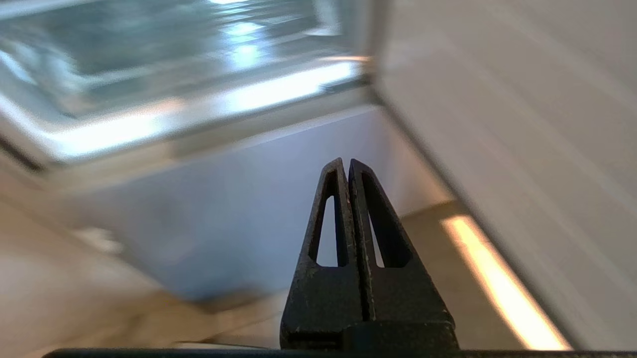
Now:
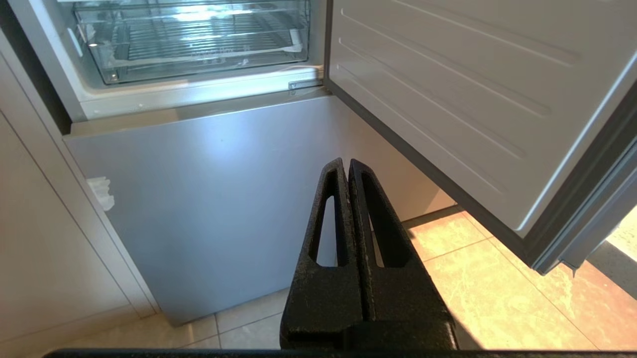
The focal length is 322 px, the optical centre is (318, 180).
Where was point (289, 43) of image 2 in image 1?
[321, 21]
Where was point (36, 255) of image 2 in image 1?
[54, 276]
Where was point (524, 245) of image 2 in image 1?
out of view
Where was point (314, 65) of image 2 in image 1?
[355, 57]
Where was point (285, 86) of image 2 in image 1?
[316, 90]
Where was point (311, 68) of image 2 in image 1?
[352, 62]
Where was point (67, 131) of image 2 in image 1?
[44, 168]
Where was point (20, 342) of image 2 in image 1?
[67, 328]
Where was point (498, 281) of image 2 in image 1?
hidden
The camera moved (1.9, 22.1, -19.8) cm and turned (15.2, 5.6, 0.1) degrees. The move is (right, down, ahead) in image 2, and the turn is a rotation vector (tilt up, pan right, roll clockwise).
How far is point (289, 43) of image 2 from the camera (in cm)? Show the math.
In image 1: (321, 21)
Lens distortion: small
With the camera's turn undone = (321, 21) rotated by (-15.2, -5.6, -0.1) degrees = (290, 117)
Parallax in y = 117 - 43 = 74 px
Pixels from centre = 117 - 180 = -63 px
Depth = (focal length × move down - pixels from centre × move ahead) / parallax = (322 × 22.1 - (-63) × (-19.8)) / 74 = (7116.2 - 1247.4) / 74 = 5868.8 / 74 = 79.3 cm
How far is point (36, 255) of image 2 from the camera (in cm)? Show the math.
In image 1: (54, 276)
Lens distortion: small
With the camera's turn undone = (54, 276) rotated by (-15.2, -5.6, -0.1) degrees = (-46, 397)
Parallax in y = 397 - 255 = 142 px
Pixels from centre = 397 - 180 = 217 px
Depth = (focal length × move down - pixels from centre × move ahead) / parallax = (322 × 22.1 - 217 × (-19.8)) / 142 = (7116.2 - (-4296.6)) / 142 = 11412.8 / 142 = 80.4 cm
